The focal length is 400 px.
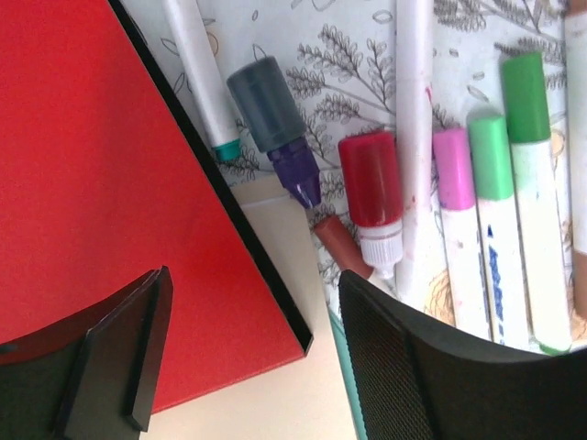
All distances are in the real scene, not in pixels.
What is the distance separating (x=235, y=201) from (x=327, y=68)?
6.5 centimetres

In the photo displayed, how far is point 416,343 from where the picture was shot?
7.9 cm

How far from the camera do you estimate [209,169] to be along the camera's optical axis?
0.505ft

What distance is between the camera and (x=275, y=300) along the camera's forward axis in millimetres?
153

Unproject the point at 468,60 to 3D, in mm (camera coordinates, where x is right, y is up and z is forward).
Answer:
(63, 58, 149)

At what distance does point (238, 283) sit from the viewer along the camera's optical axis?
152mm

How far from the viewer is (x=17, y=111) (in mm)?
152

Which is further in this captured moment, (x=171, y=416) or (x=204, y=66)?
(x=171, y=416)

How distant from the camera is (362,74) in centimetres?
15.4

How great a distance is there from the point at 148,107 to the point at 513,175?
13.9cm

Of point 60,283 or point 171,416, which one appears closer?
point 60,283

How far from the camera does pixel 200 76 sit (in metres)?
0.149

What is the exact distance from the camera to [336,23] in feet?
0.489

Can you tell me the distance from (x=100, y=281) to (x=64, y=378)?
10.8 centimetres

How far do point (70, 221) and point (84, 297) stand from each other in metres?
0.035

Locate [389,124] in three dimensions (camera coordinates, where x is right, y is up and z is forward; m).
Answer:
(0.037, 0.037, 0.158)

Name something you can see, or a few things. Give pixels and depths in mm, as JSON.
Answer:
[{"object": "red-capped bottle", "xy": [371, 184], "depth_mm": 149}, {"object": "red folder", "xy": [33, 166], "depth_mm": 157}, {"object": "beige folder", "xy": [271, 394], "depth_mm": 184}]
